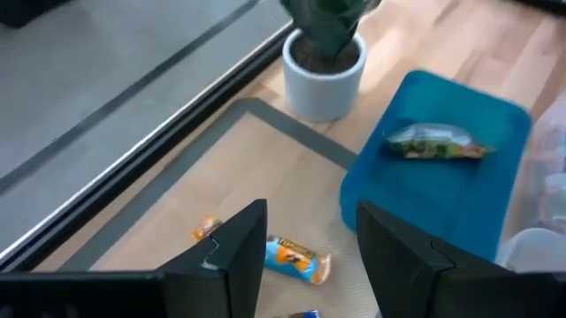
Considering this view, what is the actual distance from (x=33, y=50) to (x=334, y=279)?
2124 millimetres

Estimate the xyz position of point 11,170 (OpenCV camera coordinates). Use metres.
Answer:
(-1.149, 0.038, 1.191)

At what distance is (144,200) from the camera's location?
31.3 cm

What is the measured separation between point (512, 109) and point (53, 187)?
146.8cm

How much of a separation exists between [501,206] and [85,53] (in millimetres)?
1983

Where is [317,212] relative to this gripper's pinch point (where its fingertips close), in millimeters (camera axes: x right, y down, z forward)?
(23, 34, 190)

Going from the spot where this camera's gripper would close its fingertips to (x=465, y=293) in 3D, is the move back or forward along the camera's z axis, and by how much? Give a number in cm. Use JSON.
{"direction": "back", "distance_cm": 5.9}

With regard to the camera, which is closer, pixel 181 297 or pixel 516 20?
pixel 181 297

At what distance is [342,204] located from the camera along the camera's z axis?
0.27 meters

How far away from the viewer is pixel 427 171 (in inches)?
12.55

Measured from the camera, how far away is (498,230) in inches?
8.87

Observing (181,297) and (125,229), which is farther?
(125,229)

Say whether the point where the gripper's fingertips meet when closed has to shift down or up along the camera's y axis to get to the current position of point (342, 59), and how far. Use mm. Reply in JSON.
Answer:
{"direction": "up", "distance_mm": 133}

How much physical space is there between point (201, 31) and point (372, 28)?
4.777 ft

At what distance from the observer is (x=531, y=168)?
12.44 inches

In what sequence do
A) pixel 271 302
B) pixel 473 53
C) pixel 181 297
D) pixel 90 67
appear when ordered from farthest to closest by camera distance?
pixel 90 67 > pixel 473 53 > pixel 271 302 > pixel 181 297

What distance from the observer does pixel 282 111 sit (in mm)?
365

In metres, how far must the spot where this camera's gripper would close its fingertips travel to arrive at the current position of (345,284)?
0.19

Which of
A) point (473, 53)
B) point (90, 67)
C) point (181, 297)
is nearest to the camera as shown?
point (181, 297)

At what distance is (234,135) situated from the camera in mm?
350

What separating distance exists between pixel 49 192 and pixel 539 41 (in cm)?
153.8

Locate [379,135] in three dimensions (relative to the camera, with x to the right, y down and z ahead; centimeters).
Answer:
(10.2, -2.8, 30.8)

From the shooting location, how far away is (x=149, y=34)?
1.65 m

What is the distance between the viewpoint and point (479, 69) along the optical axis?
39.3 cm

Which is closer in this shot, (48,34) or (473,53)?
(473,53)

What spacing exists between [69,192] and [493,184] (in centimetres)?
138.1

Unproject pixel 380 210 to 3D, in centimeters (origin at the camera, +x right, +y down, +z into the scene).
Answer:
(3.1, 1.6, 9.3)
